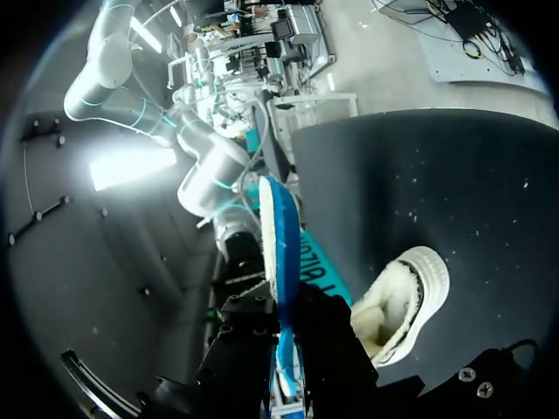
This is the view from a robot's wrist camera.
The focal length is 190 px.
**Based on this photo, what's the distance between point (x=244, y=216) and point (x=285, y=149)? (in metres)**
That's roughly 0.960 m.

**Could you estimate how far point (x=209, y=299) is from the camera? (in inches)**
126.5 in or so.

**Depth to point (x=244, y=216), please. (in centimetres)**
Depth: 39.3 cm.

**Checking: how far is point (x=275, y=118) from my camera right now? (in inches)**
That's 43.9 in.

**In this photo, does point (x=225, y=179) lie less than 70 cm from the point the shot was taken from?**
Yes.

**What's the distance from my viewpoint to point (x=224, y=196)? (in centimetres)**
38.0 cm, roughly.

